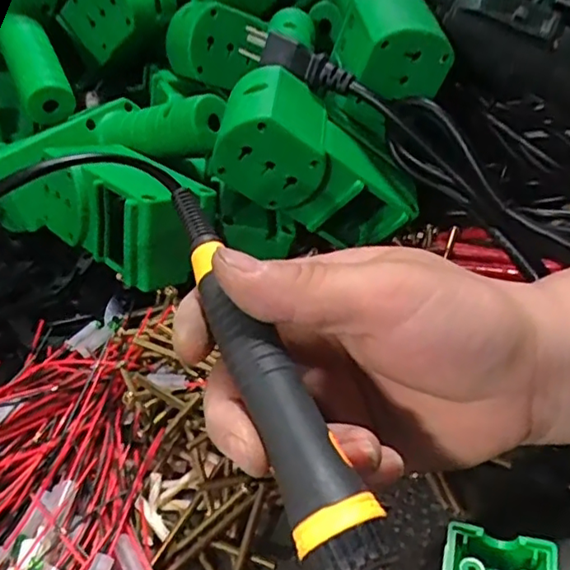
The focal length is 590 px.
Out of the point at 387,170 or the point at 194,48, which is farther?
the point at 194,48

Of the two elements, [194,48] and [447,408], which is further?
[194,48]

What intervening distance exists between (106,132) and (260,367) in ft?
0.911

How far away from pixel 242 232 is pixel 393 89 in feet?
0.382

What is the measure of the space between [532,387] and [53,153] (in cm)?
28.2

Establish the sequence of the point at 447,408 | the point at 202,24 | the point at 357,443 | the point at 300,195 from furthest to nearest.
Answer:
the point at 202,24 → the point at 300,195 → the point at 447,408 → the point at 357,443

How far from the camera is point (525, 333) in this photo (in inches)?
7.20

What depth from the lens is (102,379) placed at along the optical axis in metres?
0.274

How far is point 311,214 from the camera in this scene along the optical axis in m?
0.335

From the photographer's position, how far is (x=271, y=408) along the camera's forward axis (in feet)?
0.558

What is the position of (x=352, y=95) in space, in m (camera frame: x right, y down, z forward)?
(0.037, -0.104, 0.325)

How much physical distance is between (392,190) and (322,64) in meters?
0.077

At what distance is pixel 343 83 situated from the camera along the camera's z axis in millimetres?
316

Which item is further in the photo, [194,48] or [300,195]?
[194,48]

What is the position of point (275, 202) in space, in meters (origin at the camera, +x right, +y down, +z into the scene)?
(-0.005, -0.045, 0.324)

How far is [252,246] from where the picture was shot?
0.331 metres

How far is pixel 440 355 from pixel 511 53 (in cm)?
21.8

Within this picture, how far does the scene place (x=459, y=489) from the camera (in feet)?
0.750

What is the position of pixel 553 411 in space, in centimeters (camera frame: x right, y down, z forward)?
(9.1, 4.3, 20.0)

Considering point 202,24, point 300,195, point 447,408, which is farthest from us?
point 202,24

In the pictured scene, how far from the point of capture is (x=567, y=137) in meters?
0.403

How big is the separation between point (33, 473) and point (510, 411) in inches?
7.61

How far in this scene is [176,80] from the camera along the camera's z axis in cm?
44.2
